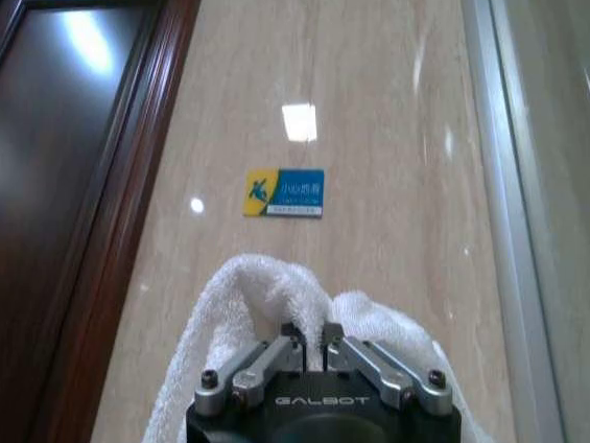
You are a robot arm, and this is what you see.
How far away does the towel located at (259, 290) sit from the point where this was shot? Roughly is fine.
Roughly 21 cm
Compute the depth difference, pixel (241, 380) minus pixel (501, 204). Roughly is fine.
Roughly -28 cm
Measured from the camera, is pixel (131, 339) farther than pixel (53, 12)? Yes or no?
No
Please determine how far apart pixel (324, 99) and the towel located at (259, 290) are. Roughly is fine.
Roughly 36 cm
